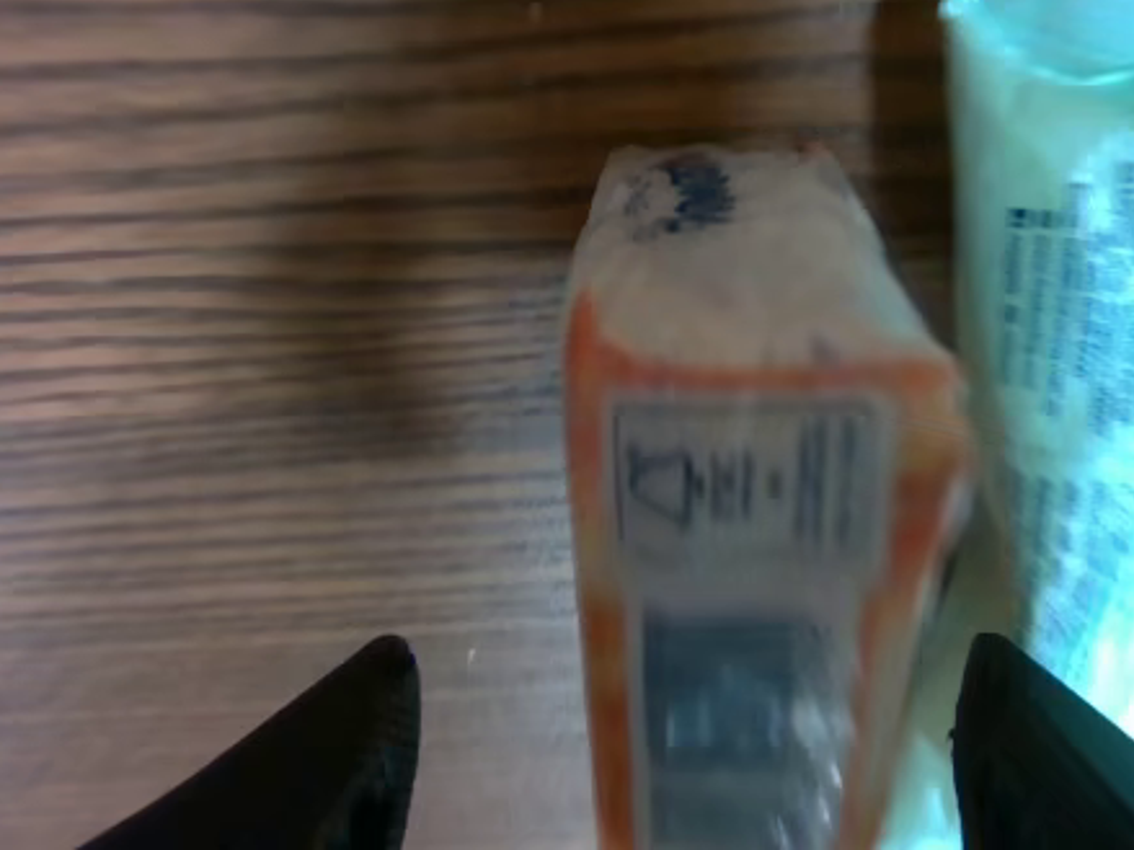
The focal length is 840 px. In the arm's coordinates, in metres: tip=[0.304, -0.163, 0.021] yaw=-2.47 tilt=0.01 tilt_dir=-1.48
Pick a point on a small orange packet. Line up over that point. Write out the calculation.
Small orange packet: at (768, 445)
Spot straight below the gripper: (669, 535)
Error right in the image ≈ 0.007 m
Error up in the image ≈ 0.043 m
Image right, in the arm's axes = (cos(yaw), sin(yaw)) = (cos(-2.47), sin(-2.47)) = (-0.783, -0.622)
Image up, in the arm's axes = (-sin(yaw), cos(yaw)) = (0.622, -0.783)
Move = error right · image right + error up · image up = 0.007 · (-0.783, -0.622) + 0.043 · (0.622, -0.783) = (0.021, -0.038) m
Target = tip + move = (0.304, -0.163) + (0.021, -0.038) = (0.325, -0.201) m
Length of the move = √(0.021² + (-0.038)²) = 0.043 m
Lined up already (within 0.02 m)? 0.043 ≥ 0.02, so no
